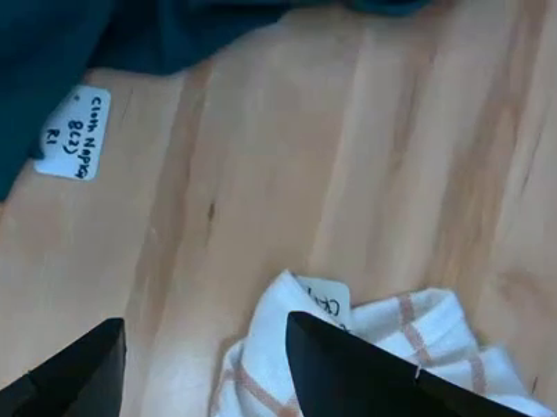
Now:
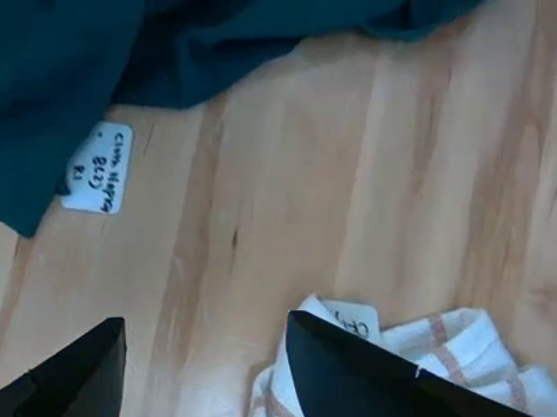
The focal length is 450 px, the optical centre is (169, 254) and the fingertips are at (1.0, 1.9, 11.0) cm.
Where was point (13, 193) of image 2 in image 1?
out of view
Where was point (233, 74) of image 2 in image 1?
[216, 41]
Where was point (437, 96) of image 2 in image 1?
[419, 75]
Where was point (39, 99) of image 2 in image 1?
[13, 55]
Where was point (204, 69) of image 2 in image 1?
[187, 35]
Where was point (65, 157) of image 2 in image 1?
[41, 119]
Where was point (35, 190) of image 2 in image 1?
[7, 153]
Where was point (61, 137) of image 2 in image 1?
[38, 98]
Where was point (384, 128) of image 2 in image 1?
[366, 105]
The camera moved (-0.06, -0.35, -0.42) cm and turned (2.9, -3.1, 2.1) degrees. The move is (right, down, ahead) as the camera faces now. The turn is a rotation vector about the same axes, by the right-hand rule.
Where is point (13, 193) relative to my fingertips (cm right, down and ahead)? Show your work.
Match in image 1: out of view, so can't triangulate
Depth ≈ 24.3 cm
Right of the camera = (x - centre x) · depth / focal length = (13 - 169) · 24.3 / 450 = -8.4 cm
Down from the camera = (y - centre y) · depth / focal length = (193 - 254) · 24.3 / 450 = -3.3 cm
From the fingertips = (right, down, depth) - fingertips = (-8.4, -3.3, 24.3) - (1.0, 1.9, 11.0) = (-9.4, -5.2, 13.3) cm
If I closed now, would that point be between the fingertips? no
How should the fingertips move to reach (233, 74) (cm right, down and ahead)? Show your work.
Match in image 1: (216, 41)
Lens distortion: small
With the camera's turn undone = (216, 41) rotated by (-2.9, 3.1, -2.1) degrees = (232, 65)
Parallax in y = 65 - 74 = -9 px, too small to triangulate
Depth ≈ 23.5 cm
Right of the camera = (x - centre x) · depth / focal length = (233 - 169) · 23.5 / 450 = 3.3 cm
Down from the camera = (y - centre y) · depth / focal length = (74 - 254) · 23.5 / 450 = -9.4 cm
From the fingertips = (right, down, depth) - fingertips = (3.3, -9.4, 23.5) - (1.0, 1.9, 11.0) = (2.3, -11.3, 12.5) cm
If I closed now, would that point be between the fingertips? no
